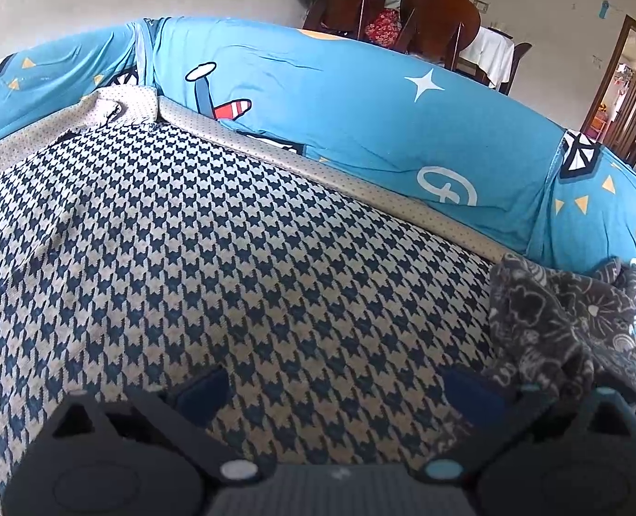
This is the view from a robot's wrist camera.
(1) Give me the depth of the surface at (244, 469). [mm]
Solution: Close to 58 millimeters.
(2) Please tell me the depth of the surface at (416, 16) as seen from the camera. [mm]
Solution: 1194 millimeters from the camera.
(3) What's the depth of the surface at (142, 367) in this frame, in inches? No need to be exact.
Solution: I'd say 8 inches.
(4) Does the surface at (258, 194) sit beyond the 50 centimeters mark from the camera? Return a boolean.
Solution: False
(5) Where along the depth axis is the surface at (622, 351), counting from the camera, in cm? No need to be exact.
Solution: About 24 centimeters from the camera.
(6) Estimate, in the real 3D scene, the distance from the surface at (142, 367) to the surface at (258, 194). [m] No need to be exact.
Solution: approx 0.23 meters
